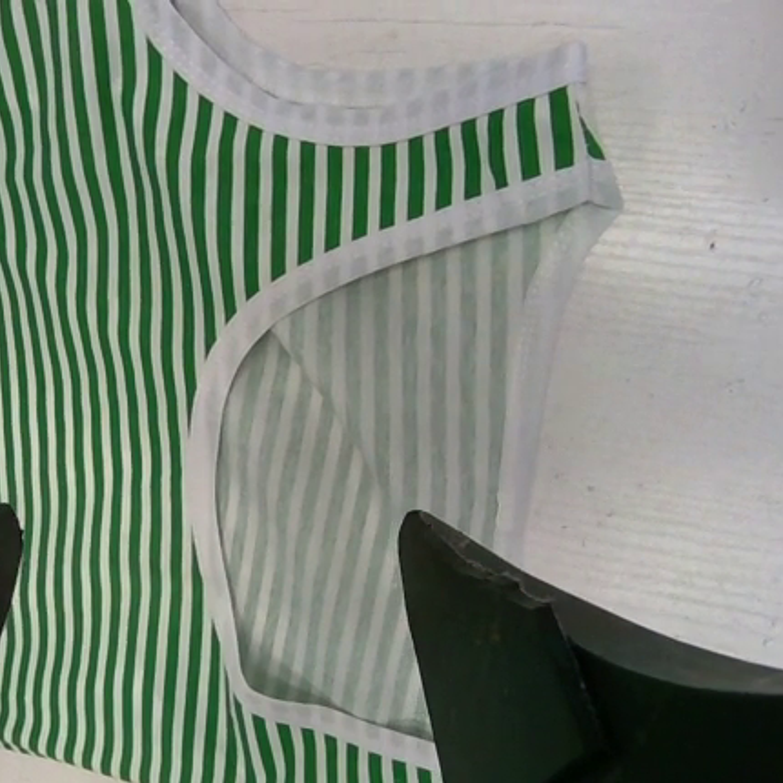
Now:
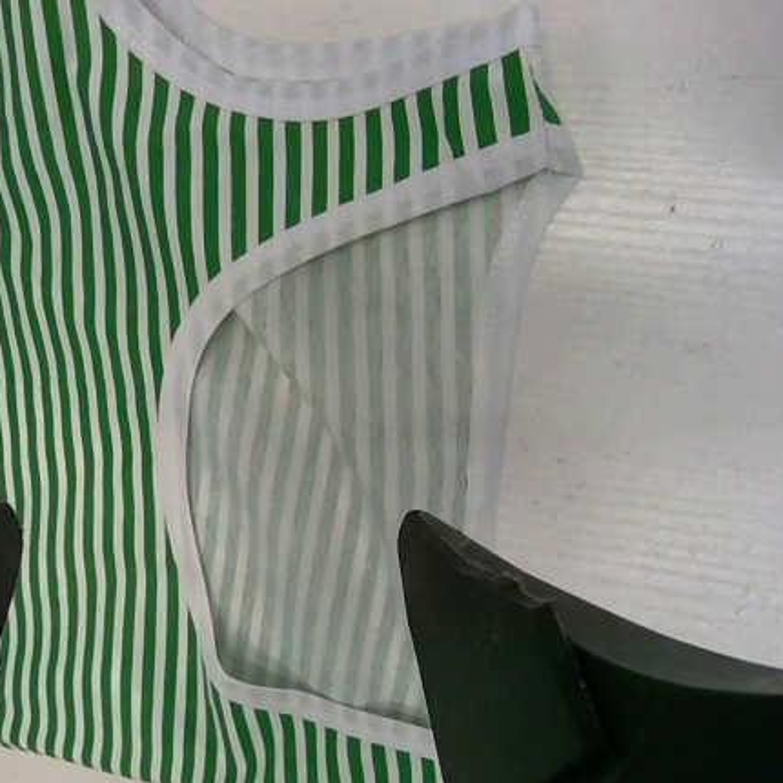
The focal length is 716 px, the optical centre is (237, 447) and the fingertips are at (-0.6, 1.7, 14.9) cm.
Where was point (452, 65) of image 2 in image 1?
[499, 97]
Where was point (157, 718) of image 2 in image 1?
[178, 728]
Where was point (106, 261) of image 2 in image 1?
[142, 277]
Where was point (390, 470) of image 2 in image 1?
[422, 492]
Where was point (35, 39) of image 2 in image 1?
[82, 57]
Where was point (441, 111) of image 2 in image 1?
[485, 143]
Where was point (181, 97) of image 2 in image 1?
[224, 118]
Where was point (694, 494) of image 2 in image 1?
[724, 525]
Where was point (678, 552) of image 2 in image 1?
[706, 582]
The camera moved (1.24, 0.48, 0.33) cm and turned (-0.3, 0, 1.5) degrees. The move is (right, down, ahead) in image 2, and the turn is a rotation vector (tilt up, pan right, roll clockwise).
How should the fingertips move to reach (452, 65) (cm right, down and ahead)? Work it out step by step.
In image 1: (499, 97)
Lens distortion: small
Without the rotation = (499, 97) rotated by (0.3, 0, -1.5) degrees = (490, 86)
Shift in x = 490 - 452 = 38 px
Pixels from centre = 490 - 237 = 253 px
Depth = (focal length × move right - pixels from centre × move ahead) / shift = (716 × 1.24 - 253 × 0.33) / 38 = (887.84 - 83.49) / 38 = 804.35 / 38 = 21.2 cm
Right of the camera ≈ 6.5 cm
Down from the camera ≈ -11.5 cm
From the fingertips = (right, down, depth) - fingertips = (6.5, -11.5, 21.2) - (-0.6, 1.7, 14.9) = (7.1, -13.2, 6.3) cm
Would closing now pinch that exact spot? no
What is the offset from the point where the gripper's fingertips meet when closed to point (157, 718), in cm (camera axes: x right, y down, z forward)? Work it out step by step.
In image 1: (178, 728)
Lens distortion: small
Without the rotation = (178, 728) rotated by (0.3, 0, -1.5) degrees = (185, 725)
Shift in x = 185 - 157 = 28 px
Pixels from centre = 185 - 237 = -52 px
Depth = (focal length × move right - pixels from centre × move ahead) / shift = (716 × 1.24 - (-52) × 0.33) / 28 = (887.84 - (-17.16)) / 28 = 905 / 28 = 32.3 cm
Right of the camera = (x - centre x) × depth / focal length = (157 - 237) × 32.3 / 716 = -3.6 cm
Down from the camera = (y - centre y) × depth / focal length = (718 - 447) × 32.3 / 716 = 12.2 cm
From the fingertips = (right, down, depth) - fingertips = (-3.6, 12.2, 32.3) - (-0.6, 1.7, 14.9) = (-3.0, 10.5, 17.4) cm
Would closing now pinch that exact spot? no
